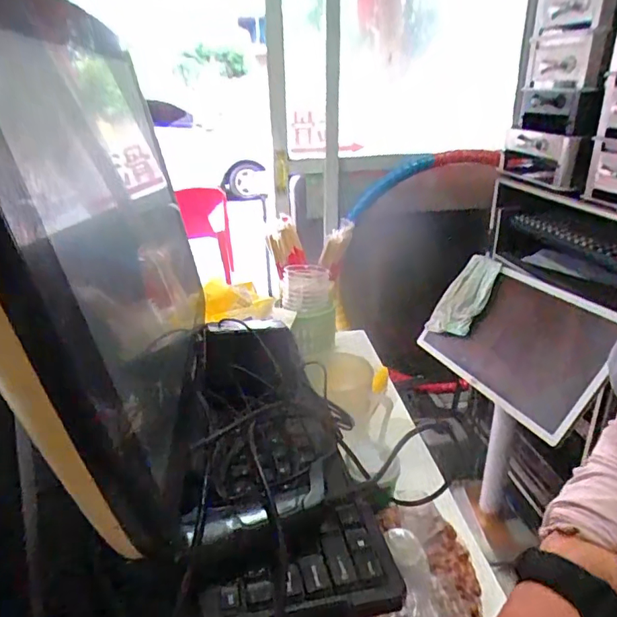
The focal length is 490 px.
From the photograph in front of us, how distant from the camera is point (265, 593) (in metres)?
0.32

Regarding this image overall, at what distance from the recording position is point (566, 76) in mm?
1155

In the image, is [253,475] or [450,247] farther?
[450,247]

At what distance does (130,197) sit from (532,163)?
1269 millimetres

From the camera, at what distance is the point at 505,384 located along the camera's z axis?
1264 millimetres

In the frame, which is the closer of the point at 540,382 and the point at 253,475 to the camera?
the point at 253,475

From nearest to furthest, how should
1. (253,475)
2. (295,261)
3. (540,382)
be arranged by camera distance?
(253,475)
(295,261)
(540,382)

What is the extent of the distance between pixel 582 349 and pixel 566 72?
2.194 ft

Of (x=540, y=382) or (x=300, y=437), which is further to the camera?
(x=540, y=382)

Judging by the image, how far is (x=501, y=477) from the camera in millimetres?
1429

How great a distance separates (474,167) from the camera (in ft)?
5.37

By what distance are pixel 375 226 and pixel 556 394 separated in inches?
28.98

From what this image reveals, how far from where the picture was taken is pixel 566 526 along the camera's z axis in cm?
32.5

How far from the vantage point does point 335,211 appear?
66.73 inches

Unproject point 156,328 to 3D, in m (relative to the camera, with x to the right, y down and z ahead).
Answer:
(-0.247, 0.033, 0.796)

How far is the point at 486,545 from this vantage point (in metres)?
1.38

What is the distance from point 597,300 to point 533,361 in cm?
24.3

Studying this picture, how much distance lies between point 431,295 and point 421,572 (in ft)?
5.00

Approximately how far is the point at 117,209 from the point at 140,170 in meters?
0.18

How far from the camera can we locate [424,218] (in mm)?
1684

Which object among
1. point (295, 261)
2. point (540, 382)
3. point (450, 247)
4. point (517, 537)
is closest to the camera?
point (295, 261)

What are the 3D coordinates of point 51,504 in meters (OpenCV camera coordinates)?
(-0.163, 0.124, 0.311)

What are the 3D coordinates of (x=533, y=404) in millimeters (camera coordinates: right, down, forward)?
(568, 241, 1234)
